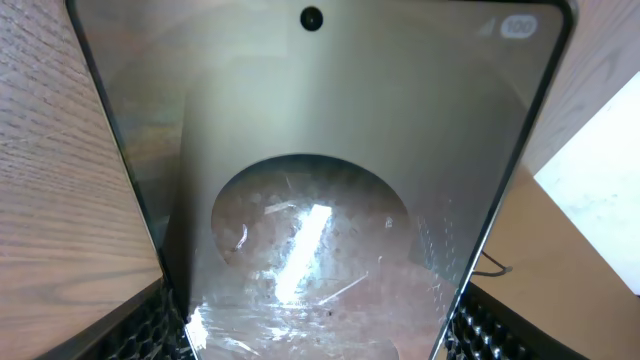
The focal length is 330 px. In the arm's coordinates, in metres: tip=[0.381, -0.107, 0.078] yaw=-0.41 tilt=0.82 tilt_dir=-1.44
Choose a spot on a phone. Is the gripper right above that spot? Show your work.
Phone: at (320, 190)
Going straight down, the gripper lands at: (319, 295)
Gap right in the picture ≈ 0.010 m
Gap up in the picture ≈ 0.029 m
Picture right, in the arm's axes = (cos(yaw), sin(yaw)) = (cos(-0.41), sin(-0.41)) = (0.917, -0.399)
Picture up, in the arm's axes = (-sin(yaw), cos(yaw)) = (0.399, 0.917)
Move = gap right × picture right + gap up × picture up = 0.010 × (0.917, -0.399) + 0.029 × (0.399, 0.917) = (0.021, 0.023) m
New position = tip + move = (0.381, -0.107) + (0.021, 0.023) = (0.402, -0.084) m
Distance to move = √(0.021² + 0.023²) = 0.031 m
Lined up (within 0.02 m)? 0.031 ≥ 0.02, so no
